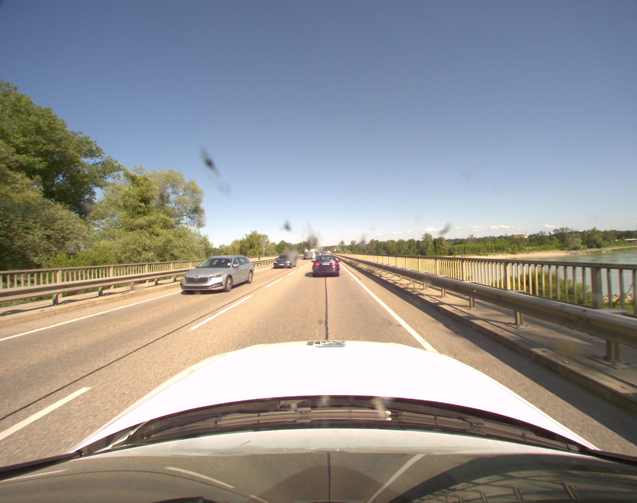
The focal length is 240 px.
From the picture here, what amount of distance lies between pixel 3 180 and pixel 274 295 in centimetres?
2332

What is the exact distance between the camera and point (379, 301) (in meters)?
7.33

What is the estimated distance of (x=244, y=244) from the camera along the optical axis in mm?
39364

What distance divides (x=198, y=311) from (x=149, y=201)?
79.6 feet

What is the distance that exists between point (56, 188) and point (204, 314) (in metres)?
51.7

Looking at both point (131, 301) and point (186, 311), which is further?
point (131, 301)

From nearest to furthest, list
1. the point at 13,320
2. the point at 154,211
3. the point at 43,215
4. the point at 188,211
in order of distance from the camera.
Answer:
the point at 13,320
the point at 43,215
the point at 154,211
the point at 188,211

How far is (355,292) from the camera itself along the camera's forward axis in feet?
30.0

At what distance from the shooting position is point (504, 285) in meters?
5.86

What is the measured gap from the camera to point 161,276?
35.7ft

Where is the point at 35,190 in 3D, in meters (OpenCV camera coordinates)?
(-21.89, -4.47, 18.13)

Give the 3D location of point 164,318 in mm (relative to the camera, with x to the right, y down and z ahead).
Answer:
(-4019, 1710, 6038)

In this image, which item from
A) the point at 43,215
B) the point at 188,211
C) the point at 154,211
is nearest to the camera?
the point at 43,215

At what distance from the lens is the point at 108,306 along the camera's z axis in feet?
24.7

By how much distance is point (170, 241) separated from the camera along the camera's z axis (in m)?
24.3

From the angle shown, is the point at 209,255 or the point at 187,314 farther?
the point at 209,255

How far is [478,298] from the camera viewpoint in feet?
15.2

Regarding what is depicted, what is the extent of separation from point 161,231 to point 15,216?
12.2 metres

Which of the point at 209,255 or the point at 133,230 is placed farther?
the point at 209,255

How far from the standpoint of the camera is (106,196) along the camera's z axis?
29.7 m

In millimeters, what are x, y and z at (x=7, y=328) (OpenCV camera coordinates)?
(-7145, 1750, 5402)

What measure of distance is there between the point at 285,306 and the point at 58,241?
19.8 meters

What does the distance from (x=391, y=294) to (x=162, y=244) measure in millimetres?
24959
